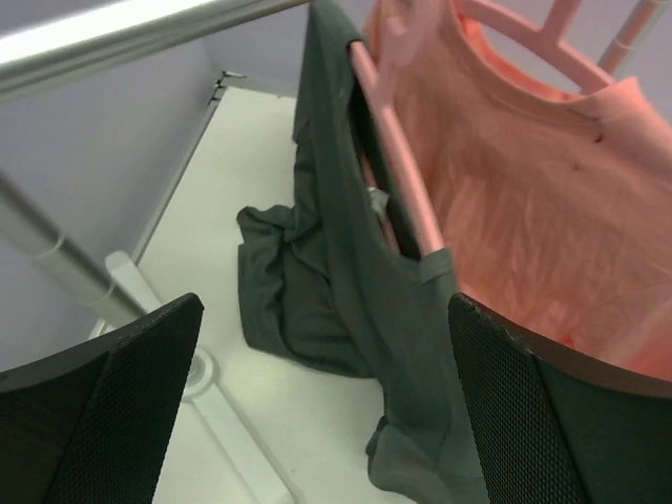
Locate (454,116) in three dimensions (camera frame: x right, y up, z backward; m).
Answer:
(0.108, 0.135, -0.396)

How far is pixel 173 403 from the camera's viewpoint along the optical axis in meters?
0.127

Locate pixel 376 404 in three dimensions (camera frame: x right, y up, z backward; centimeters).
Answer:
(3.9, -17.1, -46.6)

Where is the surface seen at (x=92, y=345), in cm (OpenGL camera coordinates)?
(-5.9, -2.2, -9.6)

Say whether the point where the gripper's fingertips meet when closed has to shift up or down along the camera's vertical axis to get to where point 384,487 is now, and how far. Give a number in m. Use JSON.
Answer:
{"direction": "down", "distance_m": 0.189}

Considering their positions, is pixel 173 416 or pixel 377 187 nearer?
pixel 173 416

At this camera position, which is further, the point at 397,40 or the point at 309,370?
the point at 309,370

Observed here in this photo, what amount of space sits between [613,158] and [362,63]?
0.196 metres

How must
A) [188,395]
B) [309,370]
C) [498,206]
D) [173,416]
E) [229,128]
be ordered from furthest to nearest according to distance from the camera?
[229,128], [309,370], [188,395], [498,206], [173,416]

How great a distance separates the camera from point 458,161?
0.417m

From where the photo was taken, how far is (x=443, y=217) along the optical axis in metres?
0.450

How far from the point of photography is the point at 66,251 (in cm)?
20.6

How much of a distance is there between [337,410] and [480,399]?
1.223ft

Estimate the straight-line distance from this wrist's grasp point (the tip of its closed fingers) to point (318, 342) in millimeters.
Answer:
350

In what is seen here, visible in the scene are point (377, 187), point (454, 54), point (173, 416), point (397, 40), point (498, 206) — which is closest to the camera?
point (173, 416)

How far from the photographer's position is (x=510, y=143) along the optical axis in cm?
36.2

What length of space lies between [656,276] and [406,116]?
0.885ft

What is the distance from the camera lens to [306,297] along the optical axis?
1.692ft

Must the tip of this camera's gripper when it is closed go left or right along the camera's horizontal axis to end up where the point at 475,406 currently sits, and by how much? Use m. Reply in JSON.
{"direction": "right", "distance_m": 0.048}

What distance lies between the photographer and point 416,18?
0.597 feet

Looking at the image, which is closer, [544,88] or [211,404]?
[544,88]

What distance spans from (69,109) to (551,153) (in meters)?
0.479

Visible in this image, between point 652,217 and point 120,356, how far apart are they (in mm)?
357

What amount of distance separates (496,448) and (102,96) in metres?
0.542

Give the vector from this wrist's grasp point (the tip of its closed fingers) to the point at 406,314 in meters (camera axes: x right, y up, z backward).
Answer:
(0.049, -0.013, -0.110)

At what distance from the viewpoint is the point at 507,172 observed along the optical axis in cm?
38.1

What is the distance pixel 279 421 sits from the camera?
455 millimetres
